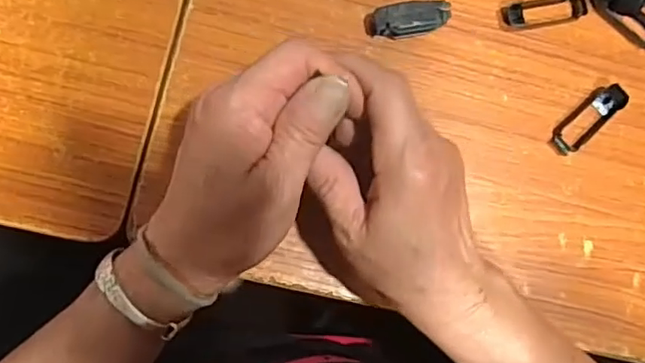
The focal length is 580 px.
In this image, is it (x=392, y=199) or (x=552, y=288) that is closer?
(x=392, y=199)

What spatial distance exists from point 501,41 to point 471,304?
17.9 cm

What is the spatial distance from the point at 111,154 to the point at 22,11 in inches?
3.92

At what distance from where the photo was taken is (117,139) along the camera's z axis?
0.35 meters

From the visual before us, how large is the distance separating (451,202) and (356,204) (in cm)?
4.6

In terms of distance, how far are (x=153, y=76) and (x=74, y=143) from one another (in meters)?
0.06

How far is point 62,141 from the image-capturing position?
0.34 metres

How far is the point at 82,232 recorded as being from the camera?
34.1cm

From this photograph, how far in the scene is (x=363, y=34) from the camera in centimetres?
36.5

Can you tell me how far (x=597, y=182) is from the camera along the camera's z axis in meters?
0.37

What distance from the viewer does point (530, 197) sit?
0.36m

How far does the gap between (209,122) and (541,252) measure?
22.6 cm

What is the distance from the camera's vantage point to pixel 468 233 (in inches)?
11.55

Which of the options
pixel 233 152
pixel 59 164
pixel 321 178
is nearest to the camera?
pixel 233 152

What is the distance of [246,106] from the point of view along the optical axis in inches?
9.94

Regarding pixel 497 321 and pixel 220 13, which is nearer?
pixel 497 321

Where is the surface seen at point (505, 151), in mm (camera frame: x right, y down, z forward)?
(117, -19, 365)

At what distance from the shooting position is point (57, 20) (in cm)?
35.0

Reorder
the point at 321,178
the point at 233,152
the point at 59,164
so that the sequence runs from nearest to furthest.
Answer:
the point at 233,152, the point at 321,178, the point at 59,164

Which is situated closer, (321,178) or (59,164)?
(321,178)

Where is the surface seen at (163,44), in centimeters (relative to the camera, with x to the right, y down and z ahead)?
(-9.5, -8.2, 35.2)

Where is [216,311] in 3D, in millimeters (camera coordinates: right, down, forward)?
(-89, 109, 497)

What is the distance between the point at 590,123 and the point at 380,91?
0.585 feet
